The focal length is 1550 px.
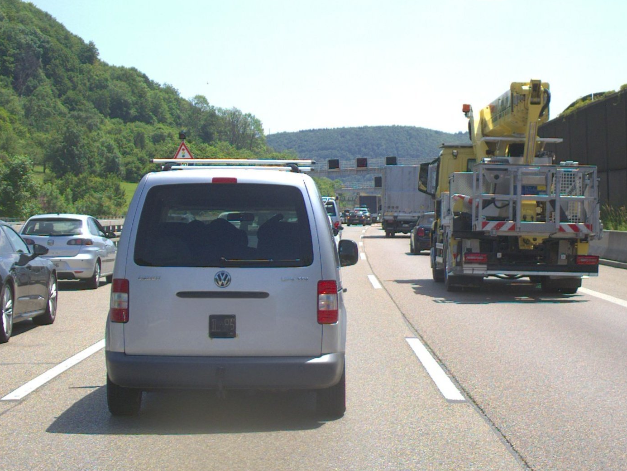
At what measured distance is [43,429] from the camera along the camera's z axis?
35.2ft

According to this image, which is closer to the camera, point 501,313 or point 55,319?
point 55,319

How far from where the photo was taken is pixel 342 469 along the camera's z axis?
30.0ft

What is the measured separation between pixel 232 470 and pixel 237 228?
2518 mm

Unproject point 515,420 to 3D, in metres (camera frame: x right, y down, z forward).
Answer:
(1.46, 1.33, 11.21)

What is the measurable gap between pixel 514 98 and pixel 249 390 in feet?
63.7

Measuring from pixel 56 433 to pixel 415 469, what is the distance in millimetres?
2775

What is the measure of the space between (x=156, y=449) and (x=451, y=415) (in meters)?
2.76

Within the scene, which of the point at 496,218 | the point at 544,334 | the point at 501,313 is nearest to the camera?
the point at 544,334

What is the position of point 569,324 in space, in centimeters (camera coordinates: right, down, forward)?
(345, 119, 2091)

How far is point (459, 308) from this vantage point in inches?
931

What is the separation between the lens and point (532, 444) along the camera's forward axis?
33.9 feet

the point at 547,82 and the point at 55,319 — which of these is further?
the point at 547,82

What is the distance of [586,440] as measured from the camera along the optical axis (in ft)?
33.8

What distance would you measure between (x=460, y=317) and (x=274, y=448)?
38.9ft

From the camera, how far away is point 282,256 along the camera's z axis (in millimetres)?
10505

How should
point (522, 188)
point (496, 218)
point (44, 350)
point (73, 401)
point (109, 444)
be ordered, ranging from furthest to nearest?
point (522, 188)
point (496, 218)
point (44, 350)
point (73, 401)
point (109, 444)

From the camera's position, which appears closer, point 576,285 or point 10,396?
point 10,396

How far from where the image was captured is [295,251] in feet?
34.3

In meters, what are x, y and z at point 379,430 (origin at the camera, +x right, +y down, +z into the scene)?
(0.46, 1.34, 10.72)

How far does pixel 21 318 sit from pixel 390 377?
542 centimetres

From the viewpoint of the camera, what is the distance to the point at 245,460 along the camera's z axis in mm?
9818

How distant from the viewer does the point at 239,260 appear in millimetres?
10673
